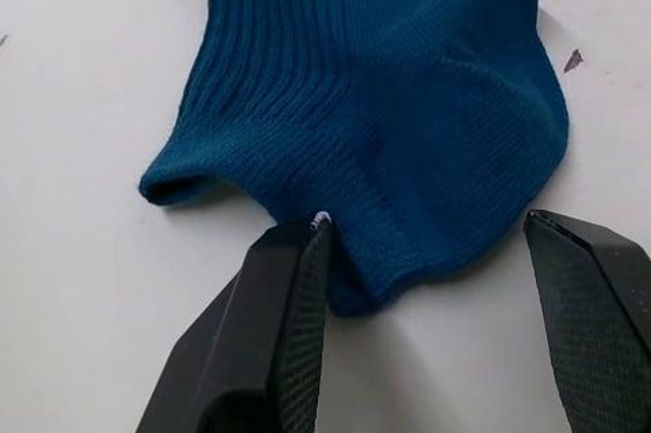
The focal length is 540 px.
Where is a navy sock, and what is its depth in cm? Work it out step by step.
Pixel: (373, 85)
Edges: (200, 49), (565, 107)
Span in pixels = √((565 − 200)² + (107 − 49)²) = 370 px
Actual span ≈ 8.1 cm
Depth = focal length × actual span / span in pixels = 540 × 8.1 / 370 = 11.8 cm
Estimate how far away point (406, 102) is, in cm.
10.7
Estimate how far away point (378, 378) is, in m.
0.092
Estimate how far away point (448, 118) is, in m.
0.105
